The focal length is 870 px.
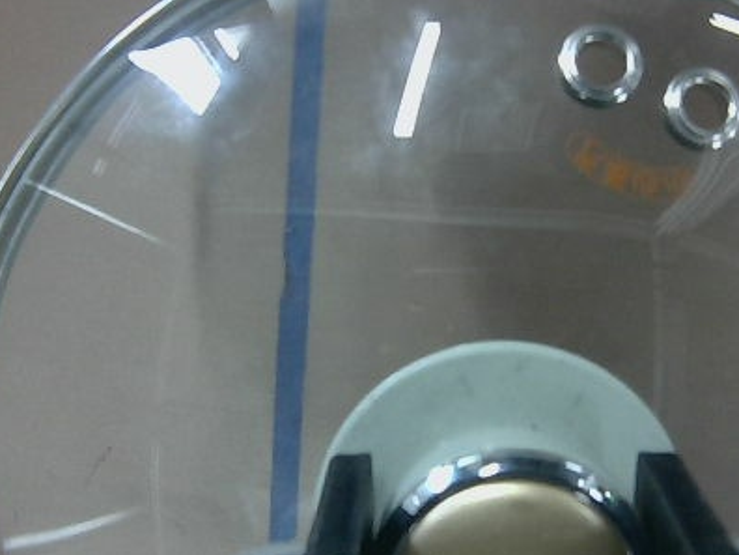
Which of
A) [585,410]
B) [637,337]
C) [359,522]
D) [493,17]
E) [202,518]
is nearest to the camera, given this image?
[359,522]

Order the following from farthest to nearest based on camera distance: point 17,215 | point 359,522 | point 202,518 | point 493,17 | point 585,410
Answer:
point 202,518
point 493,17
point 17,215
point 585,410
point 359,522

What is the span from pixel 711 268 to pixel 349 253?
0.401ft

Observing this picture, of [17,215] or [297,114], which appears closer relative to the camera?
[17,215]

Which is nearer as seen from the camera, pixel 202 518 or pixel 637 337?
pixel 637 337

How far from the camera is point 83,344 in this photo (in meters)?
0.316

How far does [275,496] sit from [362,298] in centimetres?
7.9

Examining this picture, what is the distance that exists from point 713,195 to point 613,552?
0.177 meters

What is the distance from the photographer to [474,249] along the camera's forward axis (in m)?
0.295

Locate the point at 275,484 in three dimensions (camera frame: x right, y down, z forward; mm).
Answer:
(-34, 74, 315)

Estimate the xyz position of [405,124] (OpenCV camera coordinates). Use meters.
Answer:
(0.012, -0.050, 0.286)

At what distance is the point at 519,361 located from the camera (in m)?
0.160

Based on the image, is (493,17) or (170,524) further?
(170,524)

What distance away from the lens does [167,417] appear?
0.319 metres

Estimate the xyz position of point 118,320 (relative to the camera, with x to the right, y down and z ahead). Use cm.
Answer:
(-8.7, 1.5, 31.3)

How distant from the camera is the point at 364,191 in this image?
0.295 metres

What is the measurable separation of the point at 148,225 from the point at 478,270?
0.113m

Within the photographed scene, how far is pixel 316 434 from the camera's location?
0.310 metres

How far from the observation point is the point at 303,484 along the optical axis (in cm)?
31.2

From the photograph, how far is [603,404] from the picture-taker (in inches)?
6.21

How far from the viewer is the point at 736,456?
0.288 meters

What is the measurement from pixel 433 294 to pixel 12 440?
16.0 cm

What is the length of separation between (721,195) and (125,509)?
237 mm
